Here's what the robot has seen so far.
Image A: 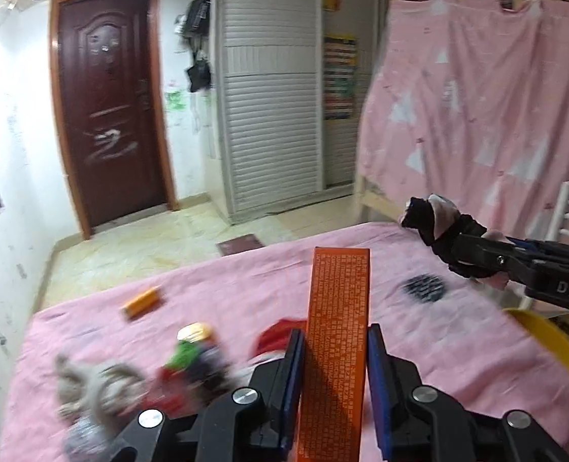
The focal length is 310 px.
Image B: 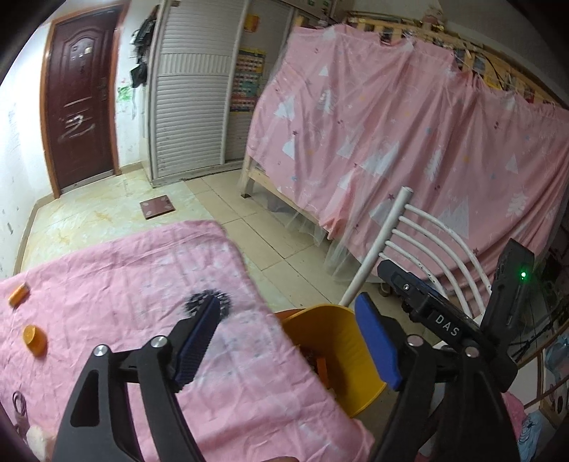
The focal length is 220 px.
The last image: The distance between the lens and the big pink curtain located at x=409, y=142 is 88.1 cm.
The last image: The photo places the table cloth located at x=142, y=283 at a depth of 23.4 cm.
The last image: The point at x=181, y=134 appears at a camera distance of 162.7 cm.
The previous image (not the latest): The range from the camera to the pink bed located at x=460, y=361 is 23.5 cm.
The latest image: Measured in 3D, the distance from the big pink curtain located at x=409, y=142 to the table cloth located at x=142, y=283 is 116.8 cm.
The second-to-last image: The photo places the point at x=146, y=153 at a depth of 236.3 cm.
